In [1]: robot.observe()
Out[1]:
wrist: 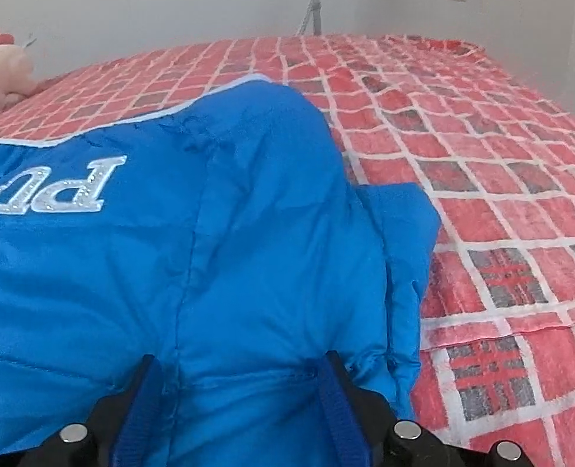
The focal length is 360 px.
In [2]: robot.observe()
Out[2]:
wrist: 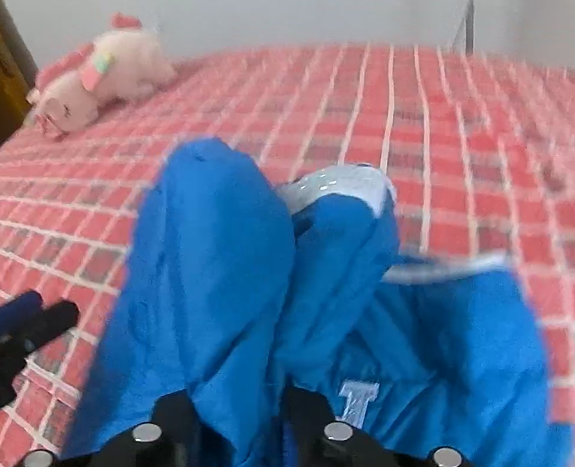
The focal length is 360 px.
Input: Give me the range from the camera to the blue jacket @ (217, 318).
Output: 97 millimeters
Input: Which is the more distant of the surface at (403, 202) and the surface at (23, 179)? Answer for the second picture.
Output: The surface at (23, 179)
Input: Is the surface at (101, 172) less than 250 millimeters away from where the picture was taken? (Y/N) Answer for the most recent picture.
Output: N
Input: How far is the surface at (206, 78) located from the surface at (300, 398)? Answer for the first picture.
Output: 437 millimeters
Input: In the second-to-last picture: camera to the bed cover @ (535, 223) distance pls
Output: 208 millimeters
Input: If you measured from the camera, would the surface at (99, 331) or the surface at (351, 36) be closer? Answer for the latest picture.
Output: The surface at (99, 331)
